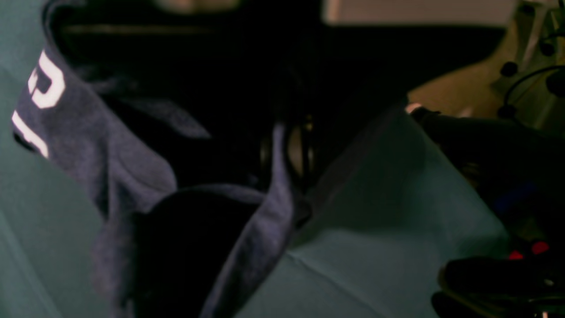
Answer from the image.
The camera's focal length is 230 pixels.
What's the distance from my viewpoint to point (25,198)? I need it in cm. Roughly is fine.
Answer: 16 cm
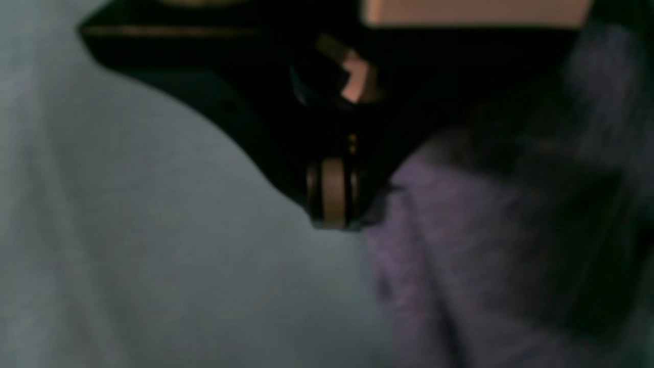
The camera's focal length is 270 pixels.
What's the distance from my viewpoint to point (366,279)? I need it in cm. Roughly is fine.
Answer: 12 cm
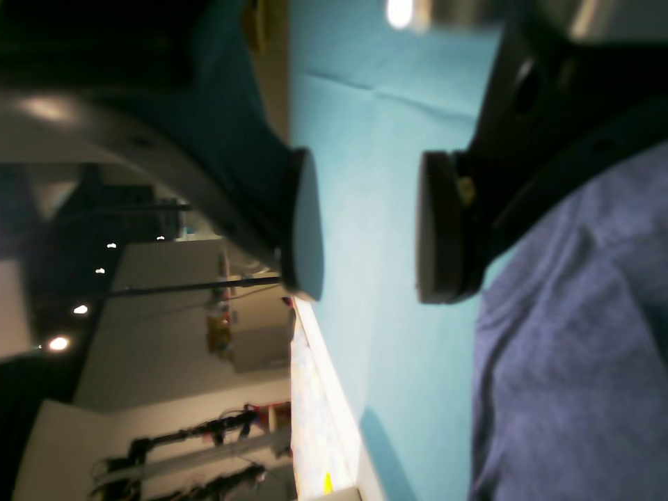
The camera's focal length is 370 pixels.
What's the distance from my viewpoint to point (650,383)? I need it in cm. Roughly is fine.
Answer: 15 cm
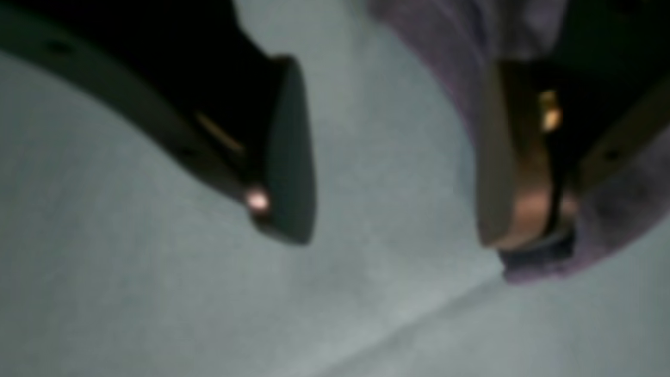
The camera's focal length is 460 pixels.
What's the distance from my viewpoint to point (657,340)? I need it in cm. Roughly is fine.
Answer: 22 cm
